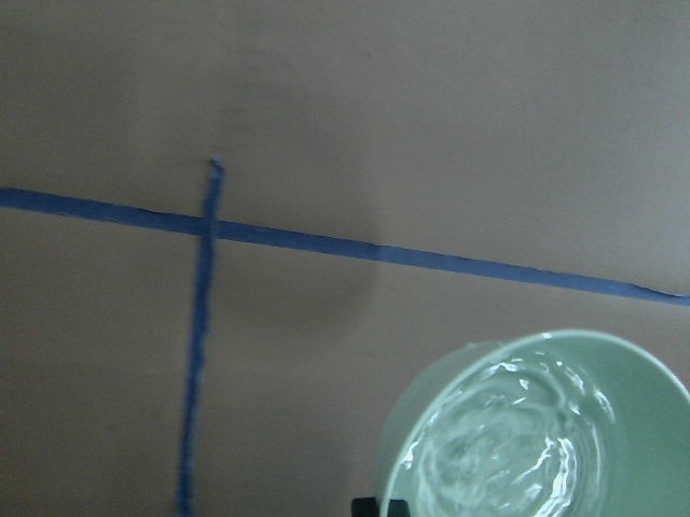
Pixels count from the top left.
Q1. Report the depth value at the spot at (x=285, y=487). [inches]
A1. I'd estimate 11.6 in.

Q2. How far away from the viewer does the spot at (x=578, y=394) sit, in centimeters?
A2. I'd estimate 20.7 cm.

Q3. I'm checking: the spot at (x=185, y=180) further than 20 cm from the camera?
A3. yes

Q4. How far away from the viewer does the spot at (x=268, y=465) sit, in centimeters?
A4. That's 29.1 cm.

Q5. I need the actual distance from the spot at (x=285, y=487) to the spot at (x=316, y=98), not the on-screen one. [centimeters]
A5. Roughly 22.5 cm in a straight line.

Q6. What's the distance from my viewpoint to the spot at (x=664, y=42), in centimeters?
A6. Somewhere near 33.3 cm.

